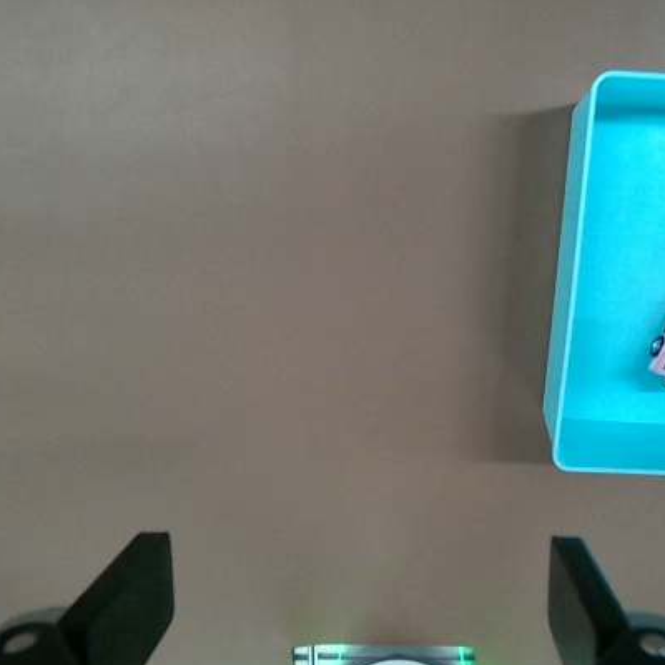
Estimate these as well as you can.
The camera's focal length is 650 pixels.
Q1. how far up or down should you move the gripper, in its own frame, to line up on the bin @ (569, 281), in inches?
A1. Up 1.8 in.

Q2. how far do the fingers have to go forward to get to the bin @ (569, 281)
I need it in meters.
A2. About 0.361 m.

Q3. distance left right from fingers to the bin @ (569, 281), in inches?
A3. Right 5.6 in.

